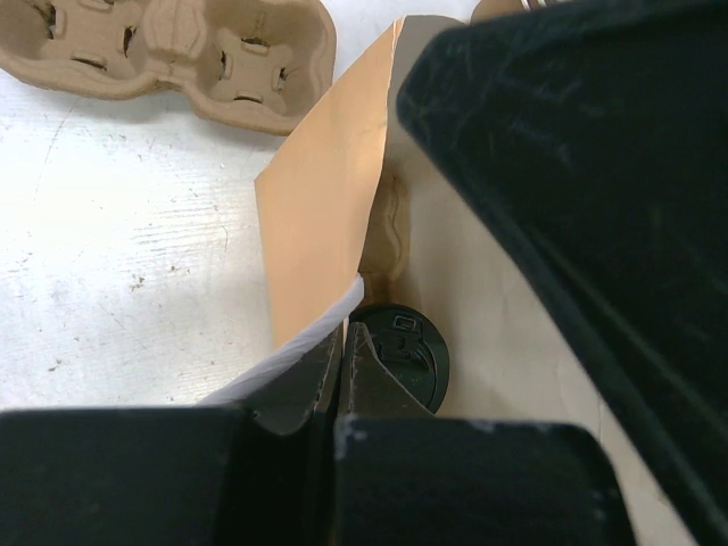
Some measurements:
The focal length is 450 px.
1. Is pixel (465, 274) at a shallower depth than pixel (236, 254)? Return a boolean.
true
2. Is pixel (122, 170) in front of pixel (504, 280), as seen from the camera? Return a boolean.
false
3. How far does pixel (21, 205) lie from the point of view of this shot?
303 mm
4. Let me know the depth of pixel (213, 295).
350 mm
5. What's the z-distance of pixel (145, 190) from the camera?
330 mm
